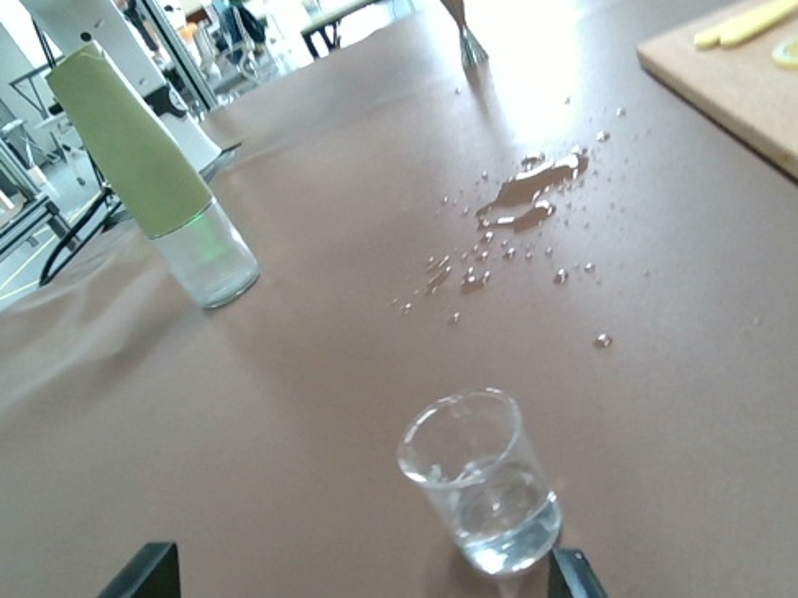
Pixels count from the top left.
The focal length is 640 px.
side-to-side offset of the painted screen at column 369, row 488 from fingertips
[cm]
not visible
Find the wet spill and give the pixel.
column 531, row 188
